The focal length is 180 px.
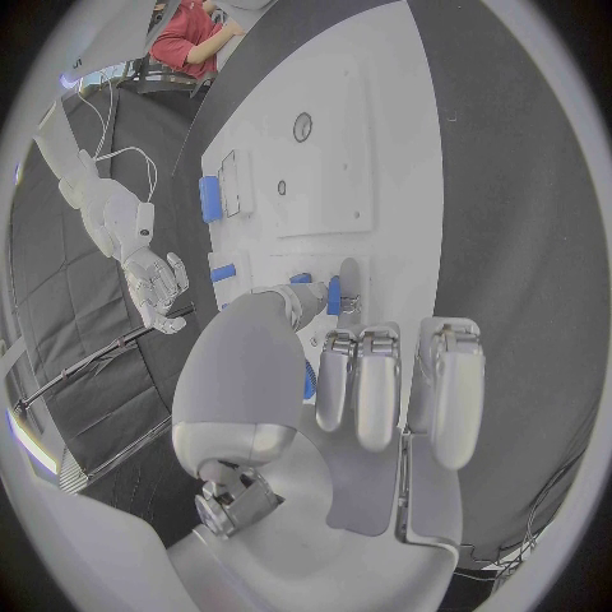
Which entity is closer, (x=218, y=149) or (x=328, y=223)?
(x=328, y=223)

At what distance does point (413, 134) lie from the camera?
0.082 metres

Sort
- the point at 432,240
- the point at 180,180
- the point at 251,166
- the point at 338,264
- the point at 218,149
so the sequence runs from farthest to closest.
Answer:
the point at 180,180 > the point at 218,149 > the point at 251,166 > the point at 338,264 > the point at 432,240

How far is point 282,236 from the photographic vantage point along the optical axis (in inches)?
6.94

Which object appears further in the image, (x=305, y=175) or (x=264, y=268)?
(x=264, y=268)

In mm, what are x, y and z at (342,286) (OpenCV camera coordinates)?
(29, -15, 144)

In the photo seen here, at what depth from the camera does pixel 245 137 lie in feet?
0.591

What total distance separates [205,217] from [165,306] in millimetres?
140

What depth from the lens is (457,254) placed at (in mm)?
92

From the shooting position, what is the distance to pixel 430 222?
95 mm

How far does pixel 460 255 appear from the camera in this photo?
9.0cm

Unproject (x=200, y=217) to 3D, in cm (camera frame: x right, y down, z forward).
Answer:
(-26.5, -17.8, 35.6)

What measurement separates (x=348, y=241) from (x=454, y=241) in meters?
0.083

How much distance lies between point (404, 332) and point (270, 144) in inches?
7.78

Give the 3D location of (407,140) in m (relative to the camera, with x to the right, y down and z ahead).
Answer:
(0.068, -0.092, 0.086)

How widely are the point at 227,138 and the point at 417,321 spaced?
0.322 m

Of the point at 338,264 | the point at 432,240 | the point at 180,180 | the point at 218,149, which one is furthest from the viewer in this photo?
the point at 180,180

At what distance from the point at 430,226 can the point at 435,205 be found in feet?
0.039

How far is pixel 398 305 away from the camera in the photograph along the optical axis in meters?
0.126

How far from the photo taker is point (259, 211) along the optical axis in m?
0.199

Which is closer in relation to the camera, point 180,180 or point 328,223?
point 328,223

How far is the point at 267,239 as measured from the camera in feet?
0.670

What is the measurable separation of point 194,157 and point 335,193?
443 mm
